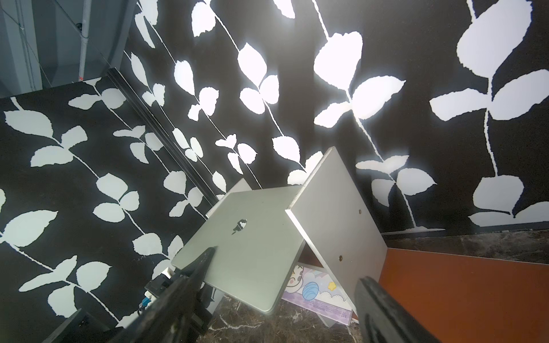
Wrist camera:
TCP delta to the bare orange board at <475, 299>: Right 28 centimetres, then down 17 centimetres, then forward 11 centimetres
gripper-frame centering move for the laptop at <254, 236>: Left 3 centimetres, then down 14 centimetres
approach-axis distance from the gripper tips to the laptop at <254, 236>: 19 centimetres
